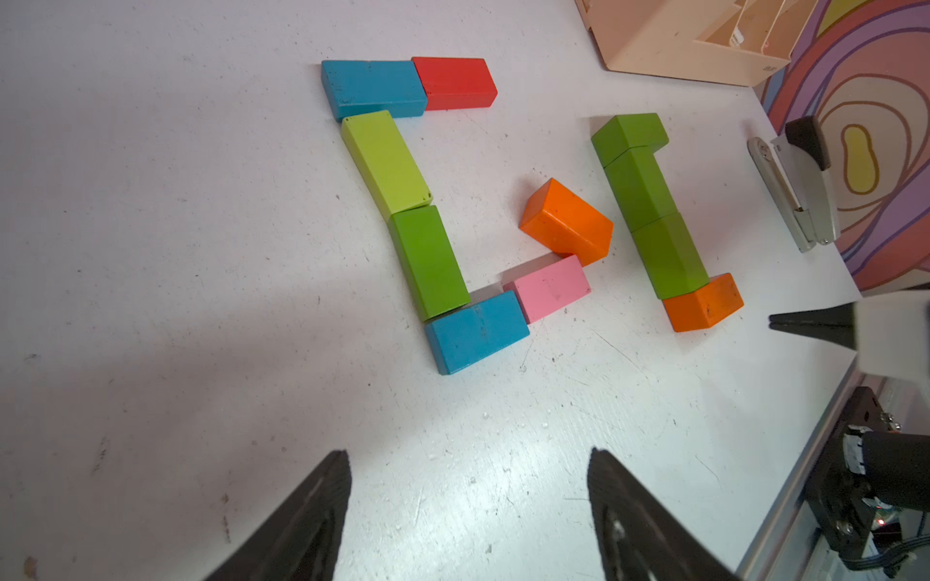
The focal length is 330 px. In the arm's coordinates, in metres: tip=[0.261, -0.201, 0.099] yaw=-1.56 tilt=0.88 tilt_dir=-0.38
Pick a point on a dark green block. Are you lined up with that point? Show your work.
Dark green block: at (418, 233)
Going straight down, the gripper lands at: (397, 440)
Gap right in the picture ≈ 0.001 m
Gap up in the picture ≈ 0.106 m
Picture right, in the arm's axes = (cos(yaw), sin(yaw)) = (cos(-1.56), sin(-1.56)) = (0.011, -1.000)
Picture up, in the arm's axes = (-sin(yaw), cos(yaw)) = (1.000, 0.011)
Move = gap right × picture right + gap up × picture up = 0.001 × (0.011, -1.000) + 0.106 × (1.000, 0.011) = (0.106, 0.000) m
New position = tip + move = (0.261, -0.201) + (0.106, 0.000) = (0.367, -0.201) m
Distance to move = √(0.106² + 0.000²) = 0.106 m
Lined up (within 0.02 m)? 0.106 ≥ 0.02, so no
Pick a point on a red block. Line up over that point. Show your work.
Red block: at (457, 81)
Going straight down, the gripper lands at: (397, 440)
Gap right in the picture ≈ 0.022 m
Gap up in the picture ≈ 0.220 m
Picture right, in the arm's axes = (cos(yaw), sin(yaw)) = (cos(-1.56), sin(-1.56)) = (0.011, -1.000)
Picture up, in the arm's axes = (-sin(yaw), cos(yaw)) = (1.000, 0.011)
Move = gap right × picture right + gap up × picture up = 0.022 × (0.011, -1.000) + 0.220 × (1.000, 0.011) = (0.220, -0.020) m
New position = tip + move = (0.261, -0.201) + (0.220, -0.020) = (0.481, -0.221) m
Distance to move = √(0.220² + (-0.020)²) = 0.221 m
Already lined up (within 0.02 m)? 0.221 ≥ 0.02, so no
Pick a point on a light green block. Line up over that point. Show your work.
Light green block: at (392, 176)
Going straight down, the gripper lands at: (397, 440)
Gap right in the picture ≈ -0.017 m
Gap up in the picture ≈ 0.137 m
Picture right, in the arm's axes = (cos(yaw), sin(yaw)) = (cos(-1.56), sin(-1.56)) = (0.011, -1.000)
Picture up, in the arm's axes = (-sin(yaw), cos(yaw)) = (1.000, 0.011)
Move = gap right × picture right + gap up × picture up = -0.017 × (0.011, -1.000) + 0.137 × (1.000, 0.011) = (0.137, 0.019) m
New position = tip + move = (0.261, -0.201) + (0.137, 0.019) = (0.398, -0.182) m
Distance to move = √(0.137² + 0.019²) = 0.138 m
Already lined up (within 0.02 m)? 0.138 ≥ 0.02, so no
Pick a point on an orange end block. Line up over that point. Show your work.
Orange end block: at (563, 222)
Going straight down, the gripper lands at: (397, 440)
Gap right in the picture ≈ 0.097 m
Gap up in the picture ≈ 0.126 m
Picture right, in the arm's axes = (cos(yaw), sin(yaw)) = (cos(-1.56), sin(-1.56)) = (0.011, -1.000)
Picture up, in the arm's axes = (-sin(yaw), cos(yaw)) = (1.000, 0.011)
Move = gap right × picture right + gap up × picture up = 0.097 × (0.011, -1.000) + 0.126 × (1.000, 0.011) = (0.127, -0.096) m
New position = tip + move = (0.261, -0.201) + (0.127, -0.096) = (0.388, -0.297) m
Distance to move = √(0.127² + (-0.096)²) = 0.159 m
Already lined up (within 0.02 m)? 0.159 ≥ 0.02, so no
